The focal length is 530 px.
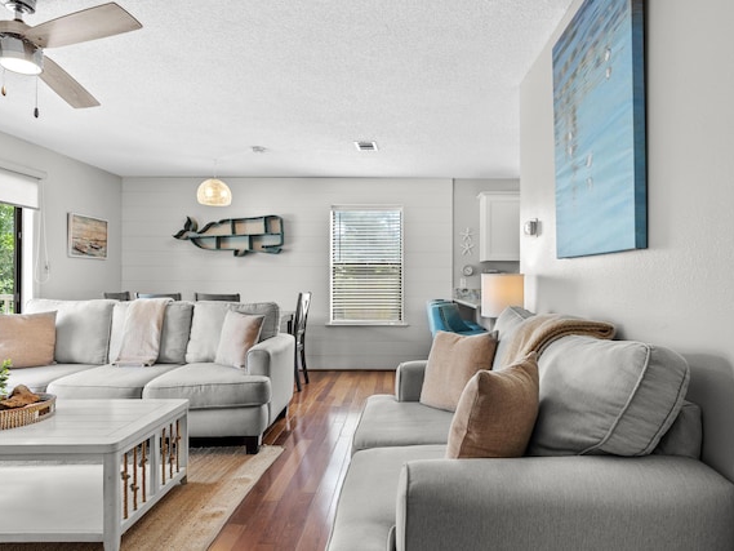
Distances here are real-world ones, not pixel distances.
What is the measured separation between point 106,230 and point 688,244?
6471mm

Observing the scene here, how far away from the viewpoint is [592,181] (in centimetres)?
222

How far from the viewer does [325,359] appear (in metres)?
6.75

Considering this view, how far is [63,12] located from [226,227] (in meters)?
4.16

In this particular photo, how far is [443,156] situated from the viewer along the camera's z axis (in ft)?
18.4

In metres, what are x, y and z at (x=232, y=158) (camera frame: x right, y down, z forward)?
(-1.47, -1.29, 5.82)

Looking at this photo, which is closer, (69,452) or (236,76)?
(69,452)

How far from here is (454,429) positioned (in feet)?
4.75

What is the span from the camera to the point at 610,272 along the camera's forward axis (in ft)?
7.11

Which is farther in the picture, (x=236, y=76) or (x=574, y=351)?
(x=236, y=76)

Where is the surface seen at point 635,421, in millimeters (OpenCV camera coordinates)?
(701, 381, 1360)

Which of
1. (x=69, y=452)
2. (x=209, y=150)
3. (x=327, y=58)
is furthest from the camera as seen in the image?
(x=209, y=150)

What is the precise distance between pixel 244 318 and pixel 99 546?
1.91m

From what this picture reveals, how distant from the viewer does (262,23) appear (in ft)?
9.12

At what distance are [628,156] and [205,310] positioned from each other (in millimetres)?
3356

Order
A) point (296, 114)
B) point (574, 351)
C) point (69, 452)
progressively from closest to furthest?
point (574, 351) < point (69, 452) < point (296, 114)

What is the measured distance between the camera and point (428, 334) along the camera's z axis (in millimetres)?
6752

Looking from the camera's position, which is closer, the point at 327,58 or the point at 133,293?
the point at 327,58

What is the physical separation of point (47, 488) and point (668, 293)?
9.25 feet

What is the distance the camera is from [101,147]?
5407mm

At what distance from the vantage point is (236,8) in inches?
103

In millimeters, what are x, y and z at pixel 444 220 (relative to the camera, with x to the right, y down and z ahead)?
(995, -712, 6733)

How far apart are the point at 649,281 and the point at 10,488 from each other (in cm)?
296
